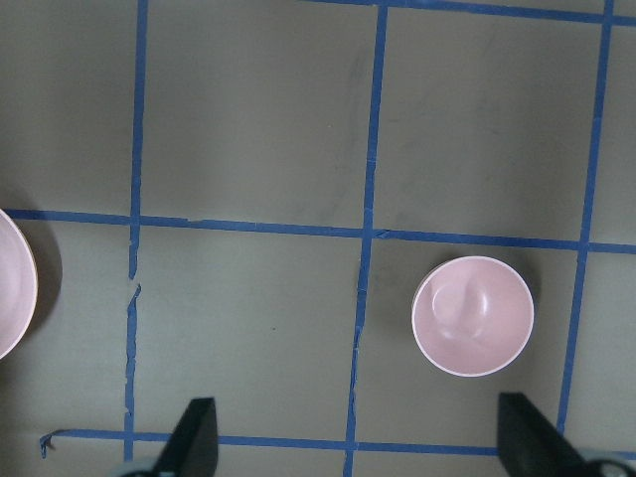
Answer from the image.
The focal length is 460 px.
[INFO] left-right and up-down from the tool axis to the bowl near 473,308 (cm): right: 15.2, down: 5.2
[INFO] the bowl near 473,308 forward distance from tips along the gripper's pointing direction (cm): 33.8
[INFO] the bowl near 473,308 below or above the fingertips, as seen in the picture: above
